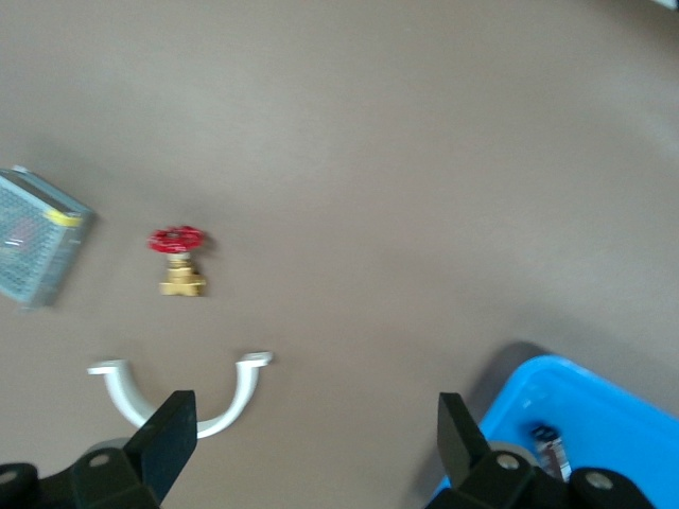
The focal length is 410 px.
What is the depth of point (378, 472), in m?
0.470
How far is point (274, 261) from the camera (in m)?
0.446
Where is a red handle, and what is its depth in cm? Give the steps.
Pixel: (177, 239)
Opposite edges: (147, 242), (202, 237)
Size in pixels = sqrt((202 - 147)^2 + (242 - 237)^2) = 55 px
Actual size: about 5.3 cm
Distance = focal length * actual size / size in pixels = 410 * 5.3 / 55 = 39.5 cm
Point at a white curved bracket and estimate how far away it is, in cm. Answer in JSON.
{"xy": [131, 403], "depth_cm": 46.5}
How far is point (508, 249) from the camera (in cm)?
42.5
